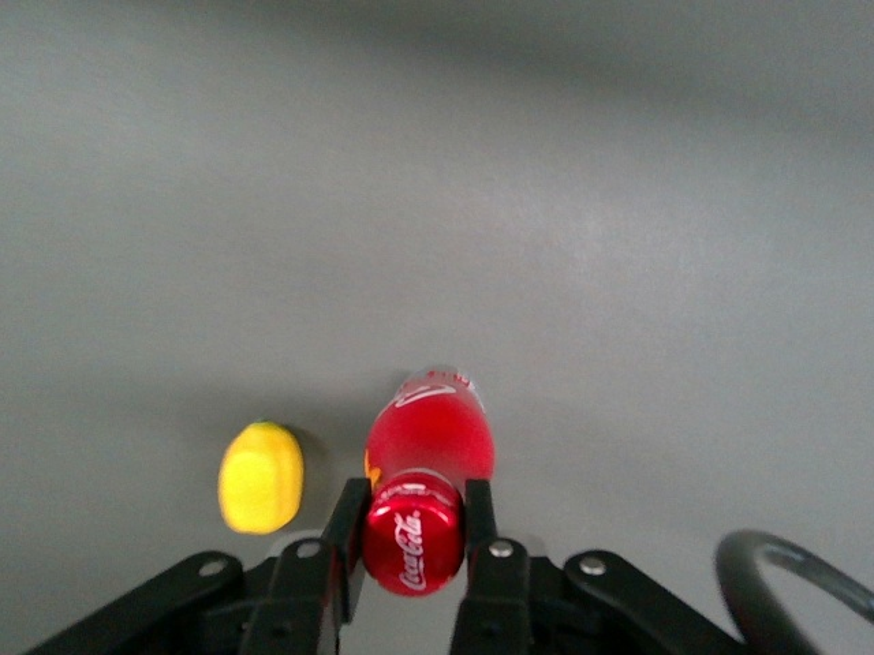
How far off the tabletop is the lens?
The camera is at 380 mm.
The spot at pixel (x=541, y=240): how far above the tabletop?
It's 0 mm up.
